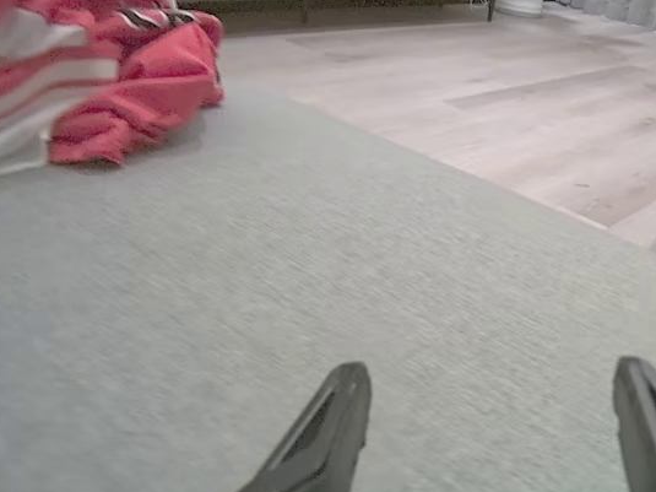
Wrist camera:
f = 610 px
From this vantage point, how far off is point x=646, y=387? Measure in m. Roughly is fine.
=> I'd say 0.08 m.
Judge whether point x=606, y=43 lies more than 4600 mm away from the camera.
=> No.
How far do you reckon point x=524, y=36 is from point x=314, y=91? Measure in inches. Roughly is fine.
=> Roughly 53 in in a straight line.
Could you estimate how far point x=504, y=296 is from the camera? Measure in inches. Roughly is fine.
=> 9 in or so.
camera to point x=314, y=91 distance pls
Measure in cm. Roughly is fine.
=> Estimated at 179 cm.
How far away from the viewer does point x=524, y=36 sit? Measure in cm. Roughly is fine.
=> Point x=524, y=36 sits about 268 cm away.
